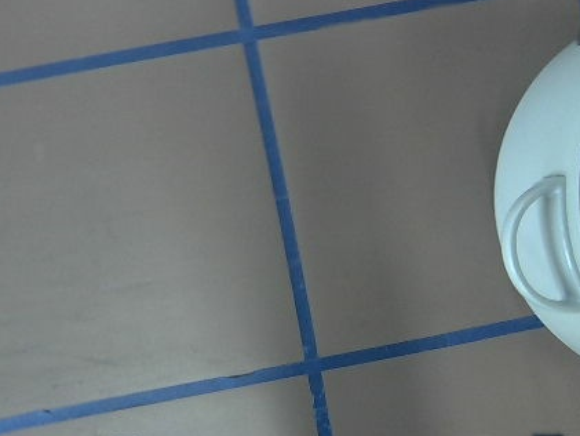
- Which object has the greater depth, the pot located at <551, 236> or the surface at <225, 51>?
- the surface at <225, 51>
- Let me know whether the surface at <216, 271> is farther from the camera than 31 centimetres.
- yes
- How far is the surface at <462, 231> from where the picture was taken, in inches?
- 17.9 inches
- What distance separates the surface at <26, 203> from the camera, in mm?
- 439 millimetres
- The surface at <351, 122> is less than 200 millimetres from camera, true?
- no
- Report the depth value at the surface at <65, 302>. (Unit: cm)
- 44.1 centimetres
